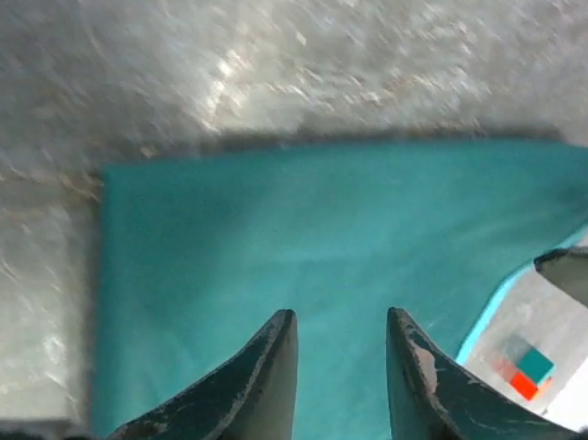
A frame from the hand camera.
3D distance between the spot at pixel 98,122 and the spot at pixel 365,378:
20.1 cm
3D distance between the spot at pixel 390,42 and the spot at pixel 278,45:
3.7 cm
3D distance between the spot at pixel 231,398 and the spot at pixel 48,51:
6.8 cm
the spot at pixel 390,42 distance to camera:
14.9 cm
the spot at pixel 48,51 observed depth:
10.1 cm
depth at the spot at pixel 365,378:
27.2 cm
